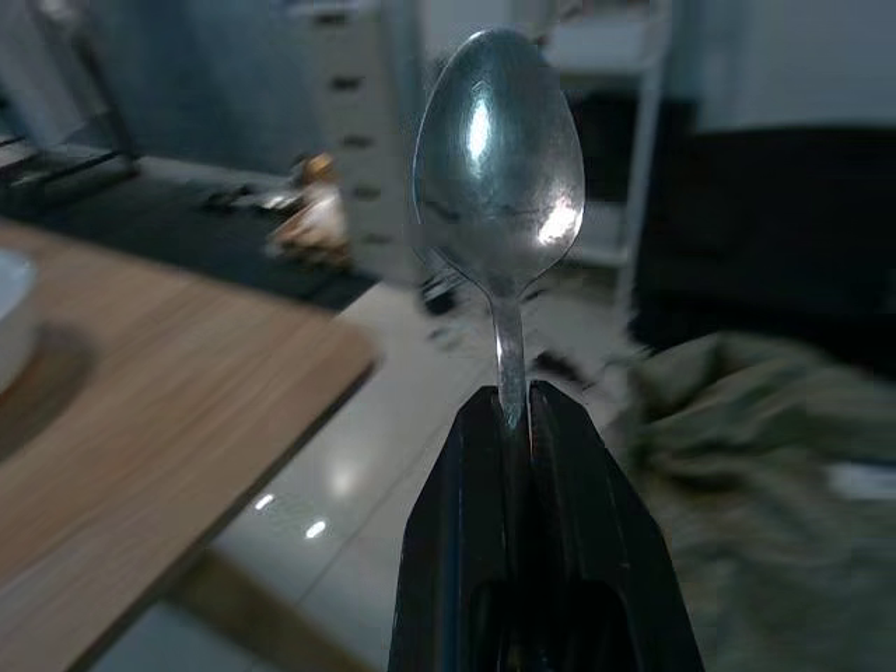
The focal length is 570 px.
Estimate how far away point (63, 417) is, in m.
0.284
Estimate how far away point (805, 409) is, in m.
0.523
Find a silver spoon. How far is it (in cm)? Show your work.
Position in the image: (499, 175)
Opposite edges: (431, 245), (570, 245)
Size in pixels = 570 - 431 = 139 px
True size ≈ 3.1 cm
Depth = focal length * true size / size in pixels = 570 * 3.1 / 139 = 12.7 cm
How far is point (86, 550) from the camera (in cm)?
21.9
